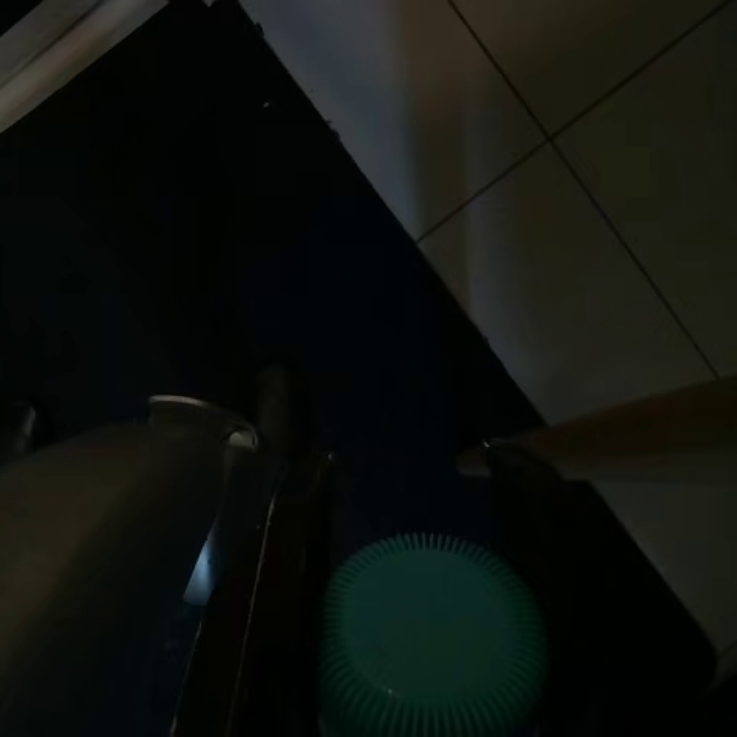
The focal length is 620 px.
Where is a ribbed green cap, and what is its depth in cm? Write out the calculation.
Pixel: (435, 636)
Endpoints: (323, 635), (544, 635)
Size in the image = 544 - 323 = 221 px
Real size ≈ 2.6 cm
Distance = focal length × real size / size in the image = 620 × 2.6 / 221 = 7.3 cm
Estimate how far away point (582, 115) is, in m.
0.67
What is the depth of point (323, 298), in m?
0.63
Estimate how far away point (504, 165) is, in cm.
67.0
